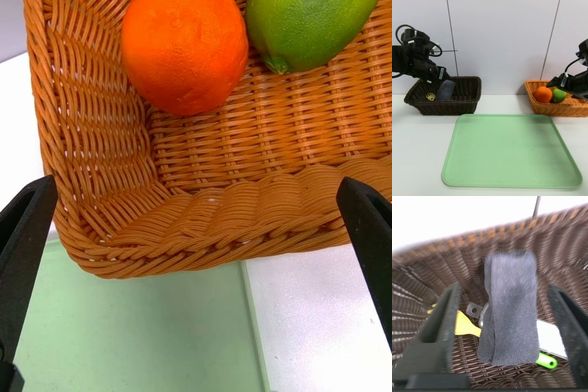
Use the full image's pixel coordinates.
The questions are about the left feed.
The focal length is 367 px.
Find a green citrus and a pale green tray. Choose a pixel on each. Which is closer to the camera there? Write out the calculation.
Green citrus: at (307, 30), depth ≈ 18.2 cm
Pale green tray: at (116, 338), depth ≈ 27.4 cm
Comparison: 18.2 < 27.4
Answer: green citrus
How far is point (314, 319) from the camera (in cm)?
23.2
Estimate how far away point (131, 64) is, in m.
0.198
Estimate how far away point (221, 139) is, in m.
0.243
